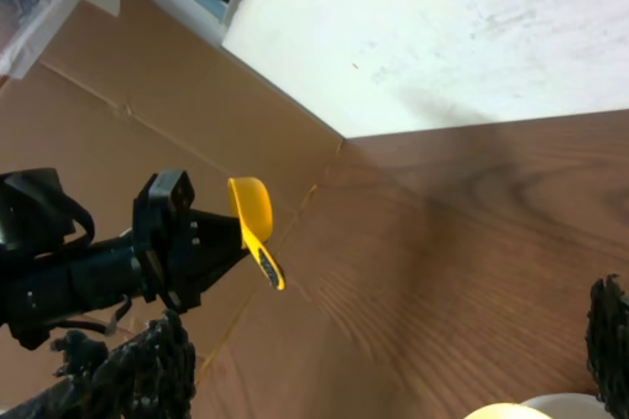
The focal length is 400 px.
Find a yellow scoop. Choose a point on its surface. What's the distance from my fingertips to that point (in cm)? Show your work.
Where the fingertips would meet: pixel (373, 341), depth ≈ 9.5 cm
Yellow scoop: pixel (250, 202), depth ≈ 33.8 cm
Ahead = object depth - fingertip depth = 33.8 - 9.5 = 24.3 cm
Right of the fingertips ≈ -10.5 cm
Down from the fingertips ≈ -2.8 cm
Distance = √(ahead² + right² + down²) = √(24.3² + (-10.5)² + (-2.8)²) = 26.6 cm
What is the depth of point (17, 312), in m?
0.303
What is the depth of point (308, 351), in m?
0.606
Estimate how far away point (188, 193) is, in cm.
41.2
